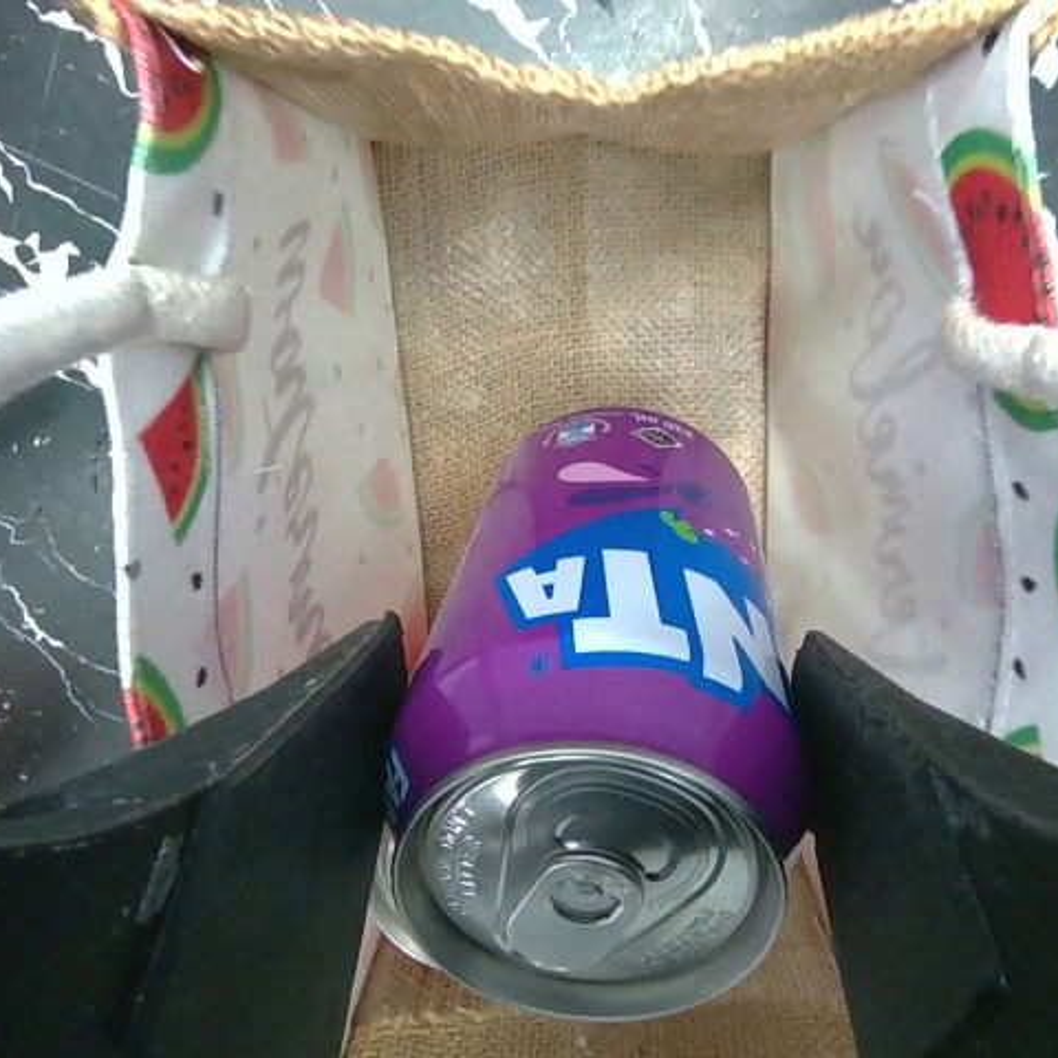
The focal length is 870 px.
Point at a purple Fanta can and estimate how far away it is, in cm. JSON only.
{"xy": [596, 783], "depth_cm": 10.6}
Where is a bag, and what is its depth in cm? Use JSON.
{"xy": [406, 247], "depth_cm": 26.1}
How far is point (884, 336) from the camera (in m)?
0.188
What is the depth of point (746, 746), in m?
0.112
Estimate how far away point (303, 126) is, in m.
0.182
